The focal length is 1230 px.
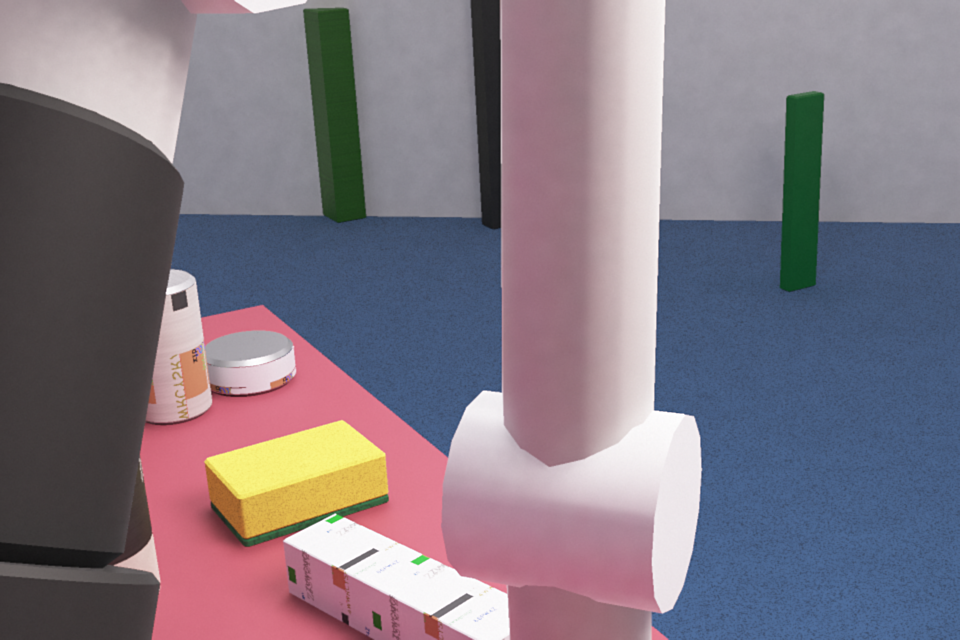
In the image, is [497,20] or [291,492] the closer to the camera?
[291,492]

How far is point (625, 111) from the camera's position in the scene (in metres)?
0.458

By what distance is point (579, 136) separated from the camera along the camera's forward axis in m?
0.457

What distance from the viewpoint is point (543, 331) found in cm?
48.0

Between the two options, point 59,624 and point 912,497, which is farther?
point 912,497

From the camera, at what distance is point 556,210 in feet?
1.529

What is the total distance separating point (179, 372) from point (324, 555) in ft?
1.100

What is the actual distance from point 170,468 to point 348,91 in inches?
116.94

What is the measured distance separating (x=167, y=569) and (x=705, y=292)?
96.23 inches

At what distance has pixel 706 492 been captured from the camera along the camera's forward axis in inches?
84.75

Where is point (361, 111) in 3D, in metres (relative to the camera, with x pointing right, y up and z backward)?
(-0.373, 0.657, -3.889)

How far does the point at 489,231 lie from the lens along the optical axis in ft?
12.359

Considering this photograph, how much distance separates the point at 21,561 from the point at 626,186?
1.032 ft

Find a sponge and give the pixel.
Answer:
(296,482)

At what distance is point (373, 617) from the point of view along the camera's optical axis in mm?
741

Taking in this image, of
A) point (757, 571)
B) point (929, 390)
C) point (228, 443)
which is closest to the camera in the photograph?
point (228, 443)

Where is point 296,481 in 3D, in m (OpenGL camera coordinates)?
(-0.129, -0.113, -0.865)

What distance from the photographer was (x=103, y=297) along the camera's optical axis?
0.202m
